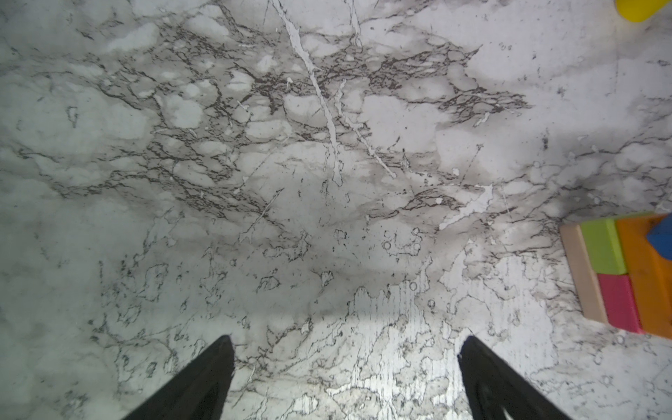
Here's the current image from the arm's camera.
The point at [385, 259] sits 16.1 cm from the camera.
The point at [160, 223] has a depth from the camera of 16.3 cm.
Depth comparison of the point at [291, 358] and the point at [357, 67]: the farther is the point at [357, 67].
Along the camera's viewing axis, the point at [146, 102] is 17.4 cm out.
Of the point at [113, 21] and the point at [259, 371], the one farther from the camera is the point at [113, 21].
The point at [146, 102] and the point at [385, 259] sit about 20.6 cm from each other.
